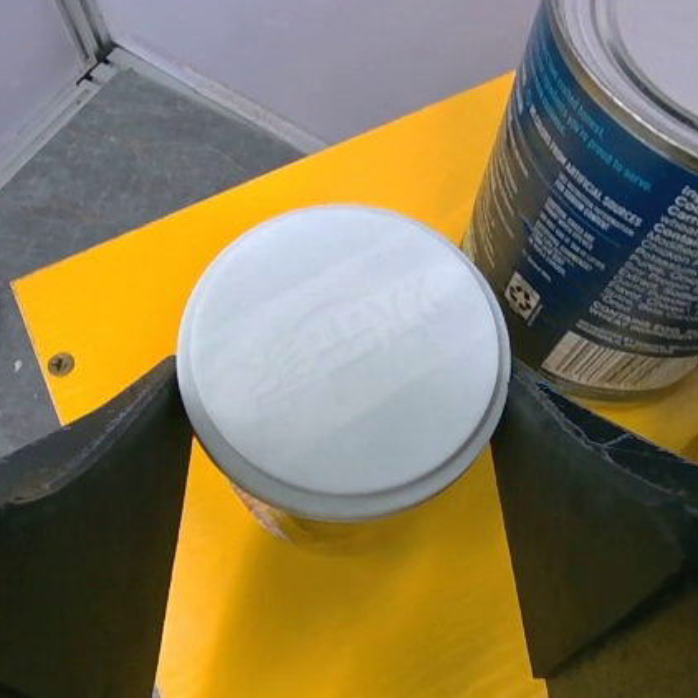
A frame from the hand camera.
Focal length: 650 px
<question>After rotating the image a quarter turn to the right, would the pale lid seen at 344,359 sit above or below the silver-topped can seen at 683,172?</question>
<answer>Above</answer>
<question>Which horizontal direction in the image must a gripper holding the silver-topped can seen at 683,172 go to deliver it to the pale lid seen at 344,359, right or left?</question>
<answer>Left</answer>
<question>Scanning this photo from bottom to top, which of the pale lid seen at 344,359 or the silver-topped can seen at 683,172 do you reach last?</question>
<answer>The silver-topped can</answer>
